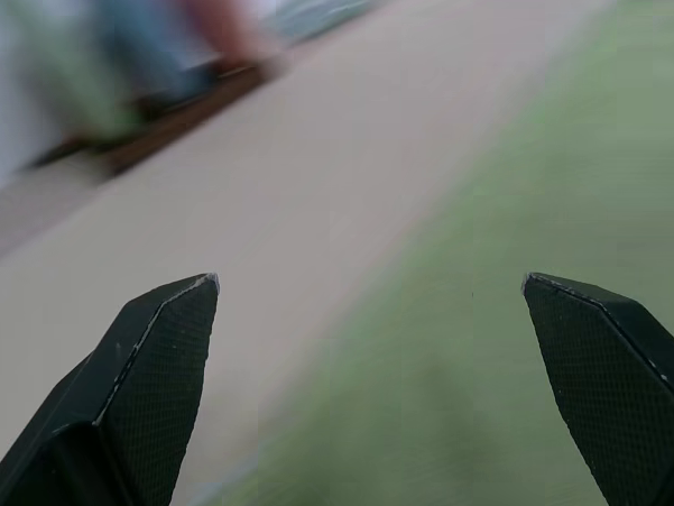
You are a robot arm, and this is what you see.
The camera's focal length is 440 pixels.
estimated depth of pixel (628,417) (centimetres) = 7
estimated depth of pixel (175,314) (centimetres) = 8
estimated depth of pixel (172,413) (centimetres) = 7
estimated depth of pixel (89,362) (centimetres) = 6
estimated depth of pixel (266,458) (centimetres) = 15
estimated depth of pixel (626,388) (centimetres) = 7
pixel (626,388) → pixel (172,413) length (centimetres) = 7
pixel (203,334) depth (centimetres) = 9
